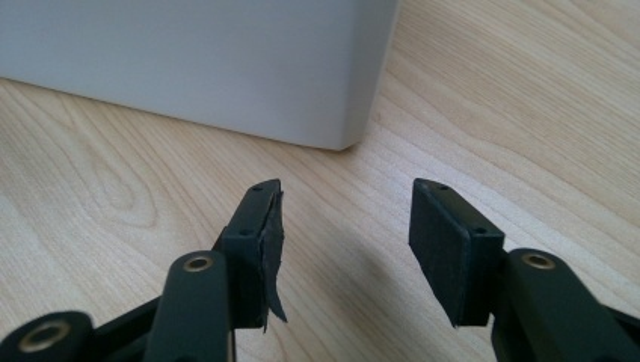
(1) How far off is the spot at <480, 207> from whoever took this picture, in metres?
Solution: 0.132 metres.
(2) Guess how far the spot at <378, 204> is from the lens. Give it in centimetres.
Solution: 13.4 centimetres.
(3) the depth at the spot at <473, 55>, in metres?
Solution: 0.163 metres.
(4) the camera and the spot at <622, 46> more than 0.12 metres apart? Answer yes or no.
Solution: Yes.
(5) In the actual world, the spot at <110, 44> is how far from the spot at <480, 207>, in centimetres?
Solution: 15.2 centimetres.
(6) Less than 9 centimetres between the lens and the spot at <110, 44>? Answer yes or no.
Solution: No.
